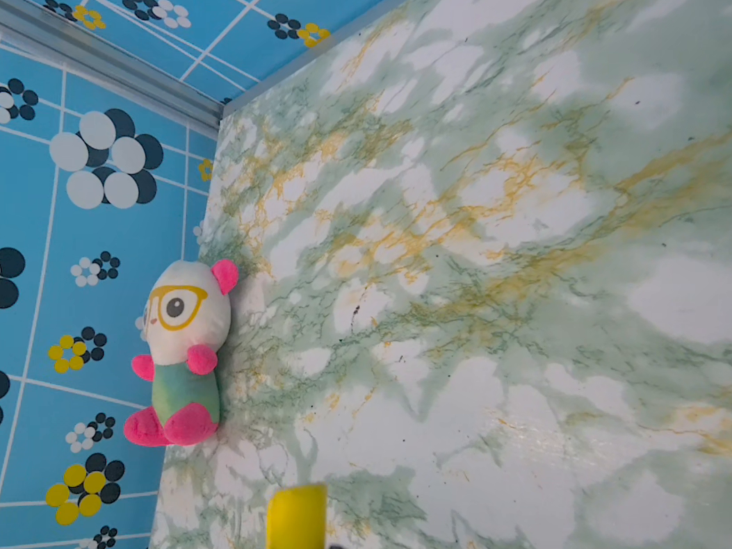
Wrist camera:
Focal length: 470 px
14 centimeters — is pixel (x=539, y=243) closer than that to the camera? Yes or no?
No

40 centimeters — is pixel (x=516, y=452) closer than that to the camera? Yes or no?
Yes

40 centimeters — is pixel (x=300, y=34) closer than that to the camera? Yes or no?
No

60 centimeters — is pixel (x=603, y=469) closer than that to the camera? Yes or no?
Yes

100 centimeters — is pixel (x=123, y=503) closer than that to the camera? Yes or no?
Yes

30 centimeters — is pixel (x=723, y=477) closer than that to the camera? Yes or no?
Yes

